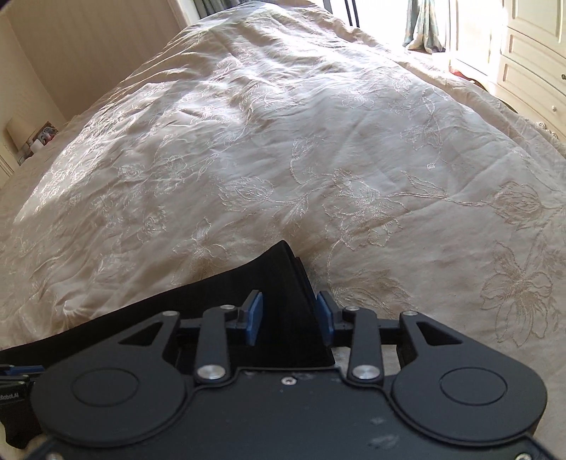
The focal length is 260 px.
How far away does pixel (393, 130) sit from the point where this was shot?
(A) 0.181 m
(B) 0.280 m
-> B
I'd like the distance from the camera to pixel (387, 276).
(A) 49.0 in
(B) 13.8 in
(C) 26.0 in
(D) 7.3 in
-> D
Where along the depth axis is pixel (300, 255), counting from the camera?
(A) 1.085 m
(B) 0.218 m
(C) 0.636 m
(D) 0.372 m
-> B
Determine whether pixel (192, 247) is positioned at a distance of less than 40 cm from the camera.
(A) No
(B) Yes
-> B
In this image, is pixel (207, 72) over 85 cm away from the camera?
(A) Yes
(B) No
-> B
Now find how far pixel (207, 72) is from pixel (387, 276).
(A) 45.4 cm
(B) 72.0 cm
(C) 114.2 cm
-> B
